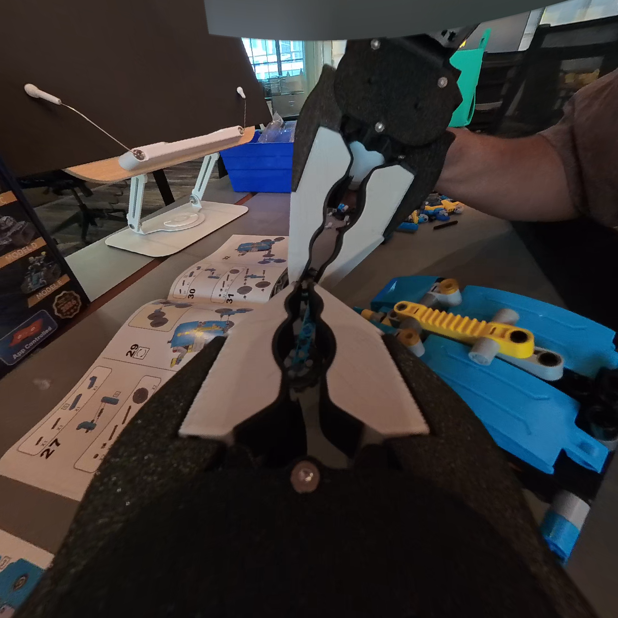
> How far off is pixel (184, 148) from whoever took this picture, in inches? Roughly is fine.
14 in
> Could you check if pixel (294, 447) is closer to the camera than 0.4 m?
Yes
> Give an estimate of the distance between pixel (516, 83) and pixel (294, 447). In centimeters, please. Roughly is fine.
172 cm
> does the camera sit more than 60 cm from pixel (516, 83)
Yes
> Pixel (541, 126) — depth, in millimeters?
1098 mm
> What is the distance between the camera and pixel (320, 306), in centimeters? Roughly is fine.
12 cm
